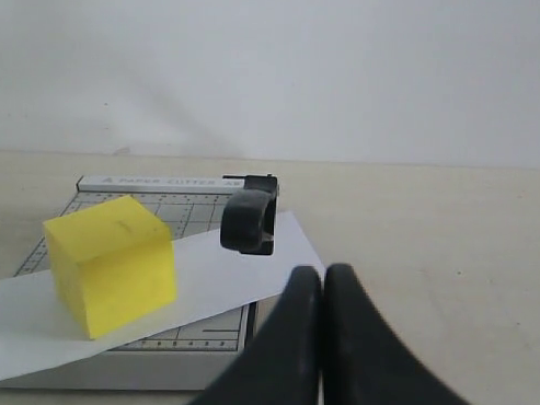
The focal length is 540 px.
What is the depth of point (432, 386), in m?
0.072
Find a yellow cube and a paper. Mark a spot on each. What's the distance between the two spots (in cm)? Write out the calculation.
Yellow cube: pixel (110, 250), depth ≈ 33.5 cm
Paper: pixel (36, 335), depth ≈ 34.7 cm
Difference in the image plane ≈ 7.6 cm
Depth difference = 34.7 - 33.5 = 1.2 cm
Distance = √(difference in the image plane² + depth difference²) = √(7.6² + 1.2²) = 7.7 cm
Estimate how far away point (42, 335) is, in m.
0.347
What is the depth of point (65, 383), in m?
0.347
